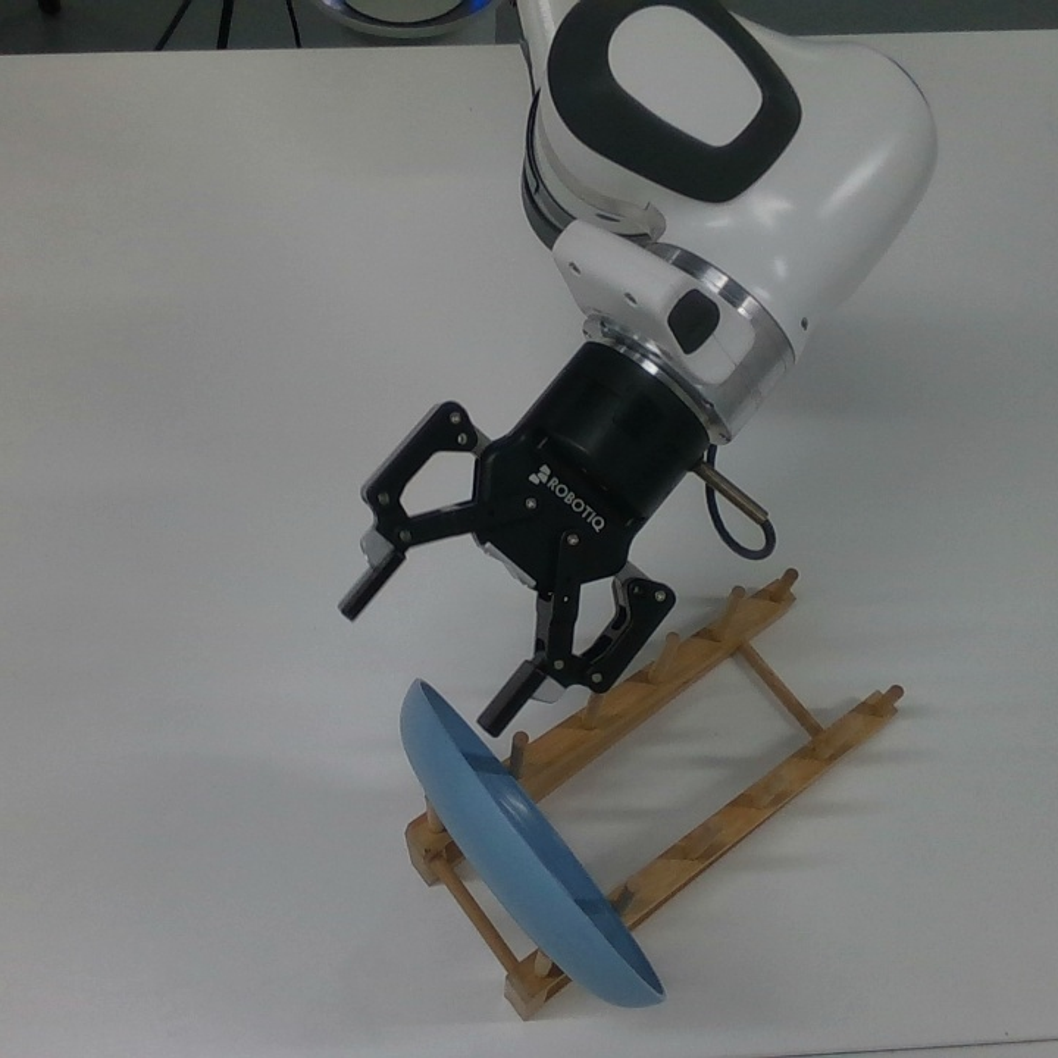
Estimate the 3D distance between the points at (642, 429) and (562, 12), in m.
0.266
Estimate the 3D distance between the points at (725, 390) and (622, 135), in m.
0.120
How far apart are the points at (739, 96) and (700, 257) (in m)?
0.070
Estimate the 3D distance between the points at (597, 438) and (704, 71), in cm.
16.4
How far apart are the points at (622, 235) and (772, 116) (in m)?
0.098
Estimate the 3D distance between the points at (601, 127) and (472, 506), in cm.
17.6
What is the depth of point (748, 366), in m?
0.573
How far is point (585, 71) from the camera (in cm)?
57.0
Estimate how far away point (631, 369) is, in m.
0.567
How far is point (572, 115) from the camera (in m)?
0.579
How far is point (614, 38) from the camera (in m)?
0.566
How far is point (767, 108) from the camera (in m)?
0.567
